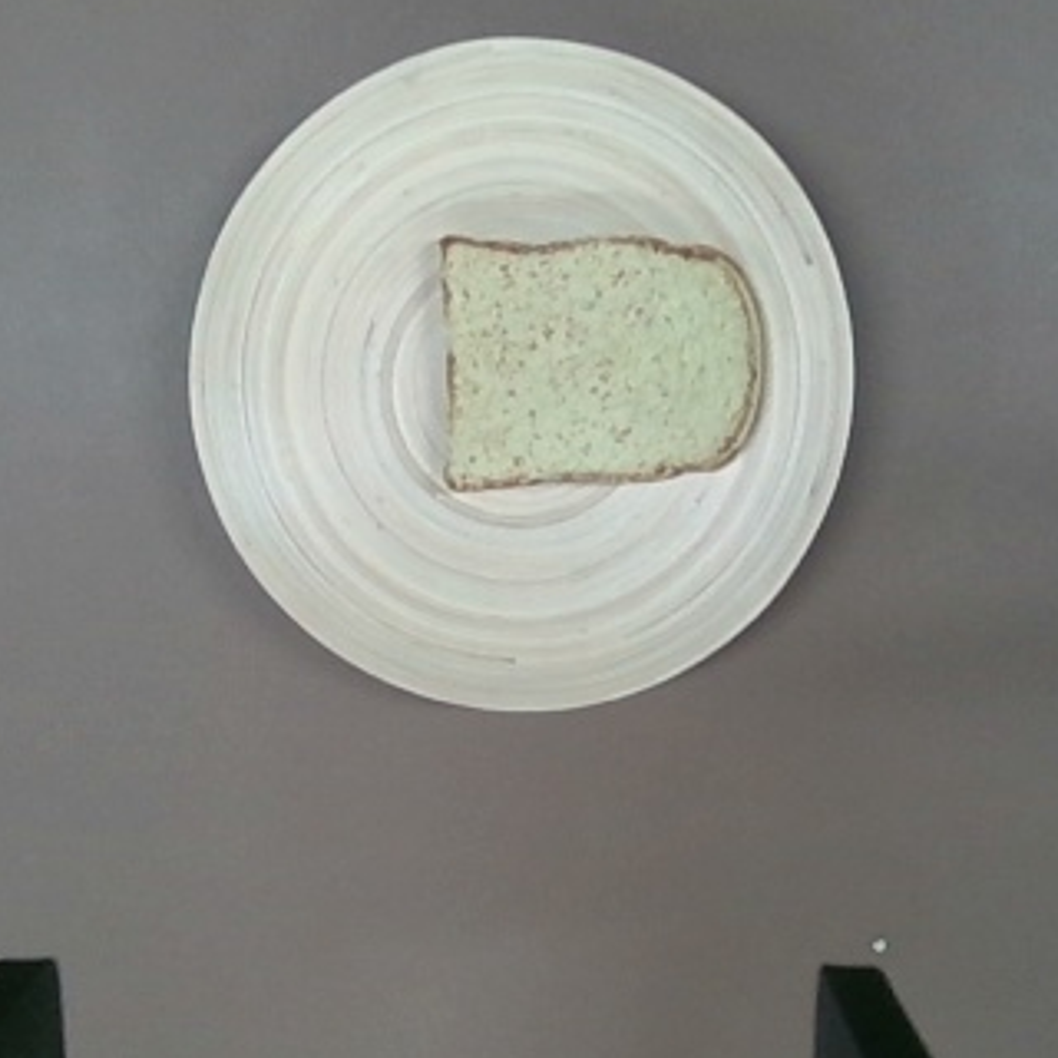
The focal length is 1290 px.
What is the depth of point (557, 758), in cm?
64.9
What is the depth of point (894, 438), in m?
0.62
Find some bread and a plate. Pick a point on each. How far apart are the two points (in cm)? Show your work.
Bread: pixel (610, 362), depth ≈ 58.2 cm
Plate: pixel (527, 600), depth ≈ 61.8 cm
Gap across the image ≈ 11.5 cm
Depth gap = 61.8 - 58.2 = 3.6 cm
Total distance = sqrt(gap across the image^2 + depth gap^2) = sqrt(11.5^2 + 3.6^2) = 12.1 cm
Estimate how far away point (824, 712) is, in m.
0.64
